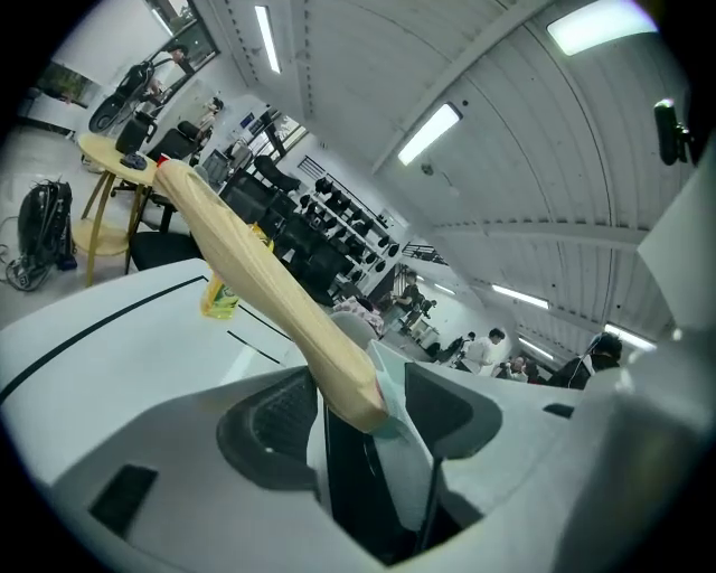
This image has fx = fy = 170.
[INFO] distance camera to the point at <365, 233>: 2.909 m
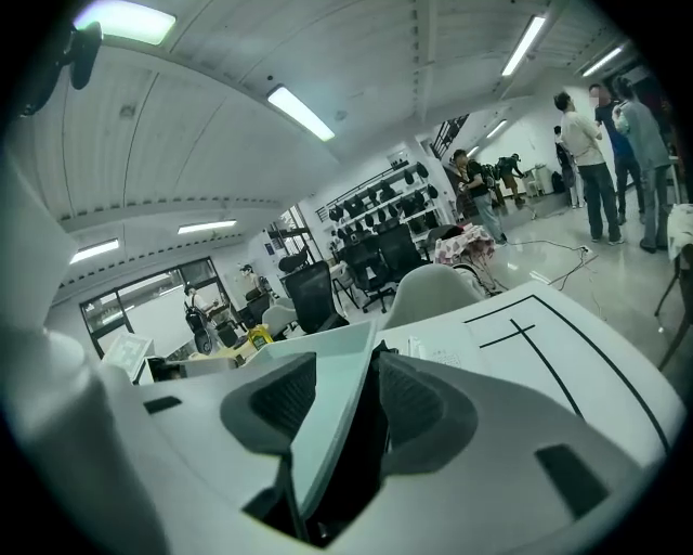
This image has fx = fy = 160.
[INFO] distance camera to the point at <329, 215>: 2.953 m
